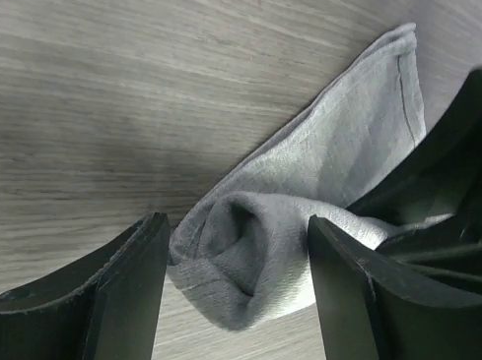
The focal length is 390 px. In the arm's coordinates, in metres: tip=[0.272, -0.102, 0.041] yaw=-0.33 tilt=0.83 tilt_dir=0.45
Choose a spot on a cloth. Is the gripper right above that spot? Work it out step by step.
Cloth: pixel (238, 249)
Spot straight below the gripper: (196, 199)
Gap right in the image ≈ 0.011 m
Gap up in the image ≈ -0.022 m
Image right, in the arm's axes = (cos(yaw), sin(yaw)) = (cos(-0.33), sin(-0.33)) = (0.946, -0.324)
Image up, in the arm's axes = (-sin(yaw), cos(yaw)) = (0.324, 0.946)
Move = gap right × image right + gap up × image up = 0.011 × (0.946, -0.324) + (-0.022) × (0.324, 0.946) = (0.003, -0.024) m
Goal = tip + move = (0.272, -0.102) + (0.003, -0.024) = (0.275, -0.126) m
Length of the move = √(0.003² + (-0.024)²) = 0.024 m
Lined up (within 0.02 m)? 0.024 ≥ 0.02, so no
